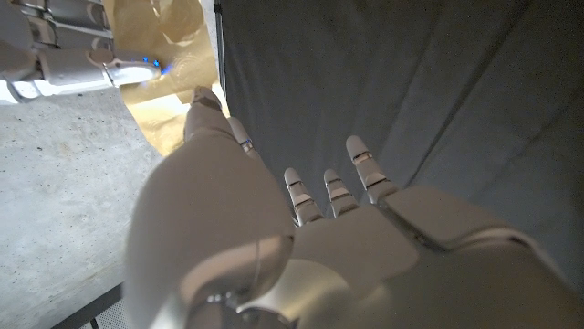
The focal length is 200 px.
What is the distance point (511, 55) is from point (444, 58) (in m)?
0.081

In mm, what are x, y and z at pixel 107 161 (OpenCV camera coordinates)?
(-689, -29, 777)

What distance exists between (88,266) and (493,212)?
1451 mm

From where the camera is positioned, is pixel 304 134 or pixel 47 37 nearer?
pixel 47 37

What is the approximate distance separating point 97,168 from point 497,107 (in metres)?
1.149

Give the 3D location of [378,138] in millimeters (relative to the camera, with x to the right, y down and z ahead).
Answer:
(213, -67, 477)

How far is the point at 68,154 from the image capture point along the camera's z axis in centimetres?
68.3

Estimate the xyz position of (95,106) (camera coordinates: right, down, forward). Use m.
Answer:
(-0.632, -0.190, 0.669)

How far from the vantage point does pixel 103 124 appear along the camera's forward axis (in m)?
0.710

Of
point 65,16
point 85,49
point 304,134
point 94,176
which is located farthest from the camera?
point 94,176

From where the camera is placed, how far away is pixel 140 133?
81.4 cm

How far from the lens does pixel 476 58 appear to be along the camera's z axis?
0.330 metres

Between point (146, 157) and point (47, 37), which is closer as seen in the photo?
point (47, 37)

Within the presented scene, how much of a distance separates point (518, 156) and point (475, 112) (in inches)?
3.57

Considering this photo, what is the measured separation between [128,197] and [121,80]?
0.991 m

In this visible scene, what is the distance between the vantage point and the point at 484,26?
31.4 cm

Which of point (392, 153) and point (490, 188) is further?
point (392, 153)

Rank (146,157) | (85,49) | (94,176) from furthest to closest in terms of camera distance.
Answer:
(146,157), (94,176), (85,49)

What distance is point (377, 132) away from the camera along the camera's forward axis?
0.475 m

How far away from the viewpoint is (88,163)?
736 mm

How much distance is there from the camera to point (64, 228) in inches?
30.83

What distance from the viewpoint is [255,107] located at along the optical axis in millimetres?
767

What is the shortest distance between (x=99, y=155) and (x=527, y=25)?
1140mm
